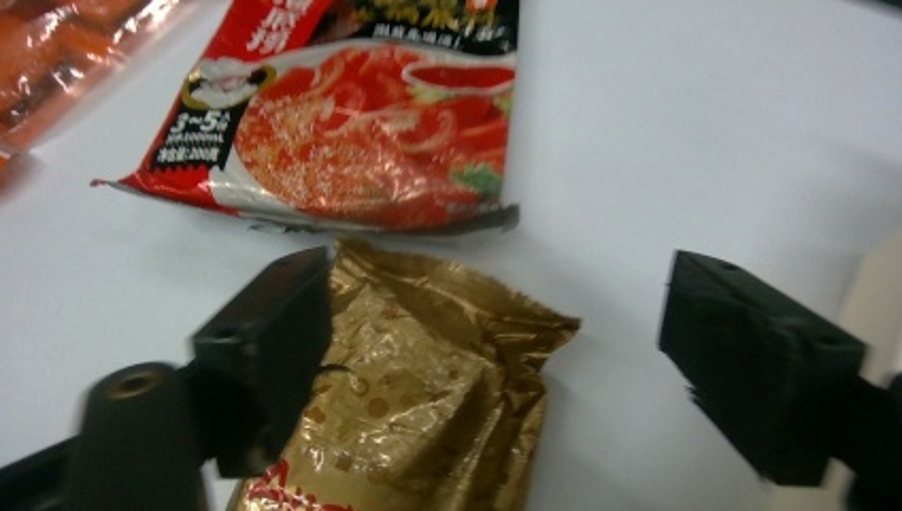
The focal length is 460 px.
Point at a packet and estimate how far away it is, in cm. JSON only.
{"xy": [332, 133], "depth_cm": 17.0}
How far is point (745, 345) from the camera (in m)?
0.073
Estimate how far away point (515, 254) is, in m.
0.192
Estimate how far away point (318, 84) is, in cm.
18.4
